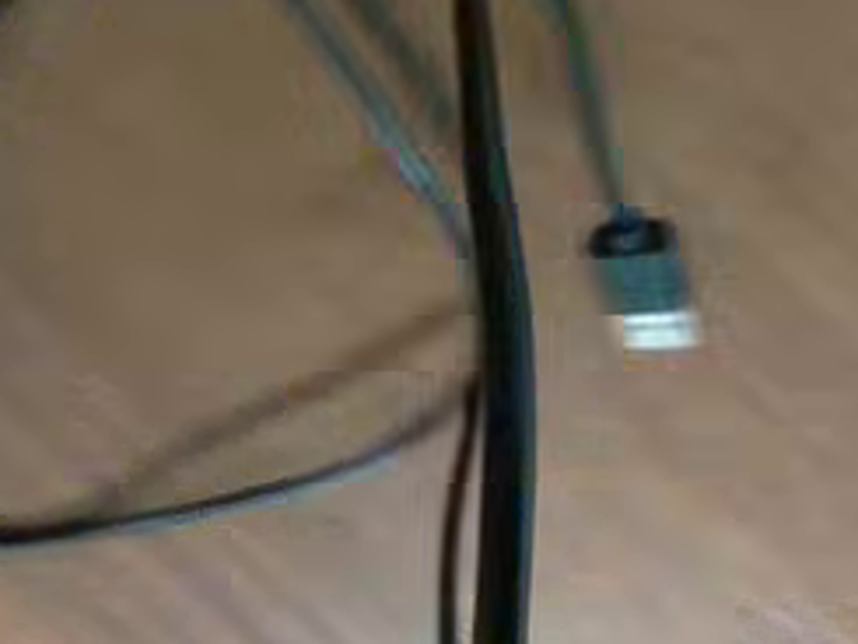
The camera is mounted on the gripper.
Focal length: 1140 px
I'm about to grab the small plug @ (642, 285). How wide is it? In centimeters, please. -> 1.8cm.
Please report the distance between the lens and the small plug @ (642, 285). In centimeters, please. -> 23.1cm.
